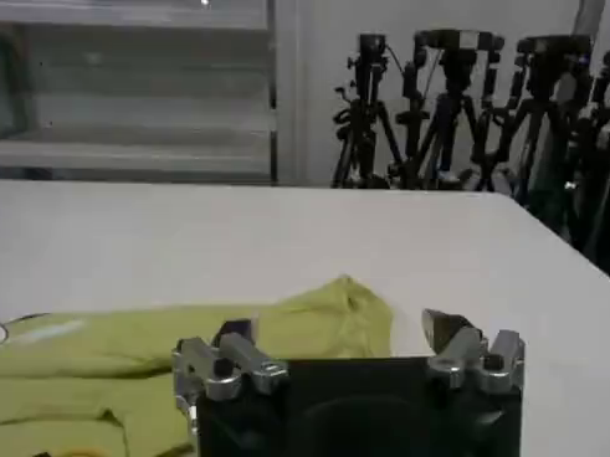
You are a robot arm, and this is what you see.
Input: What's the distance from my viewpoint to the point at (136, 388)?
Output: ~29.1 centimetres.
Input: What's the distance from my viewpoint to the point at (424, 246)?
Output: ~50.9 centimetres.
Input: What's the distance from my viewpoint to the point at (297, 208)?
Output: ~63.2 centimetres.
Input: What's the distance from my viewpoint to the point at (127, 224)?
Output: ~56.9 centimetres.
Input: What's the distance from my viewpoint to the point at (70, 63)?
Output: ~143.9 centimetres.
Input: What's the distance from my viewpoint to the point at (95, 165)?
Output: ~116.6 centimetres.
